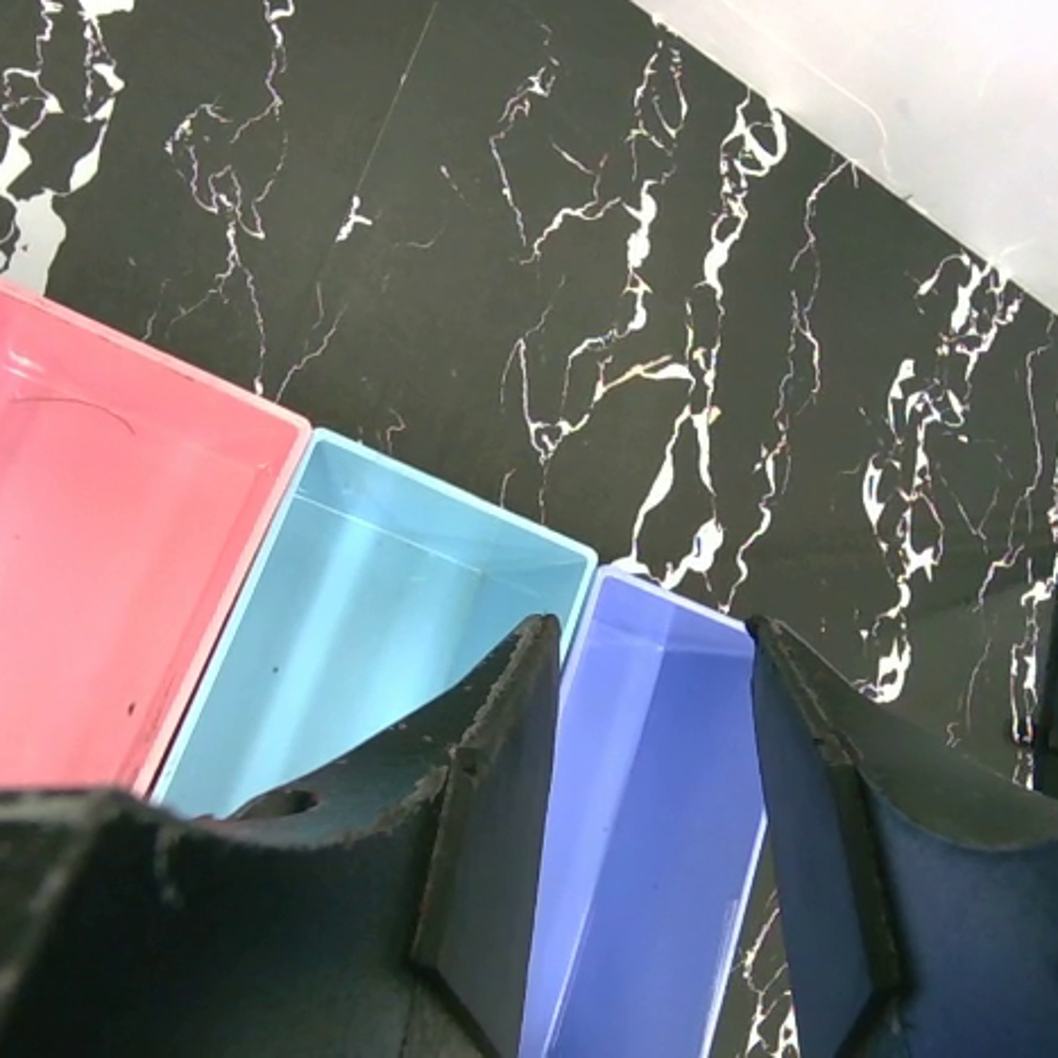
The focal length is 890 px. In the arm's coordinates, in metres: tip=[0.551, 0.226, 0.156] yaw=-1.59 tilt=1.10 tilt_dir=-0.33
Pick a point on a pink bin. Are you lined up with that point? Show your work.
Pink bin: at (105, 481)
Where the gripper would land if lowered straight down: (419, 647)
Offset right in the image ≈ -0.084 m
Offset up in the image ≈ 0.042 m
Image right, in the arm's axes = (cos(yaw), sin(yaw)) = (cos(-1.59), sin(-1.59)) = (-0.019, -1.000)
Image up, in the arm's axes = (-sin(yaw), cos(yaw)) = (1.000, -0.019)
Move = offset right × image right + offset up × image up = -0.084 × (-0.019, -1.000) + 0.042 × (1.000, -0.019) = (0.044, 0.083) m
Goal = tip + move = (0.551, 0.226) + (0.044, 0.083) = (0.595, 0.309) m
Distance to move = √(0.044² + 0.083²) = 0.094 m
Lined up (within 0.02 m)? 0.094 ≥ 0.02, so no
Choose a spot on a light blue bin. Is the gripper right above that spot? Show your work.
Light blue bin: at (388, 581)
Where the gripper would land if lowered straight down: (419, 647)
Offset right in the image ≈ -0.010 m
Offset up in the image ≈ 0.020 m
Image right, in the arm's axes = (cos(yaw), sin(yaw)) = (cos(-1.59), sin(-1.59)) = (-0.019, -1.000)
Image up, in the arm's axes = (-sin(yaw), cos(yaw)) = (1.000, -0.019)
Move = offset right × image right + offset up × image up = -0.010 × (-0.019, -1.000) + 0.020 × (1.000, -0.019) = (0.020, 0.010) m
Goal = tip + move = (0.551, 0.226) + (0.020, 0.010) = (0.571, 0.236) m
Distance to move = √(0.020² + 0.010²) = 0.022 m
Lined up (within 0.02 m)? 0.022 ≥ 0.02, so no
